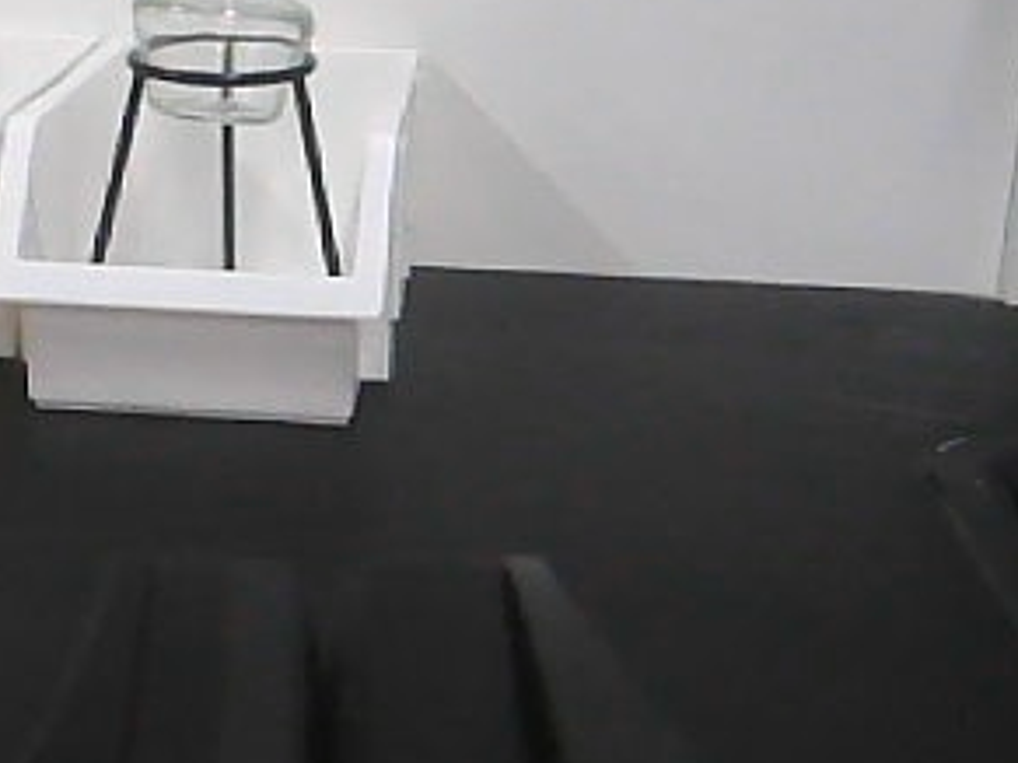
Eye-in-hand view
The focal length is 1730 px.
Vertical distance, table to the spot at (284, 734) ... 22cm.
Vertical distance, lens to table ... 27cm.
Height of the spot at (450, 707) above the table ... 22cm.
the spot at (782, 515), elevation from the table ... 0cm.
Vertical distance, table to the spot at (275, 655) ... 22cm.
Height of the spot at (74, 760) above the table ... 22cm.
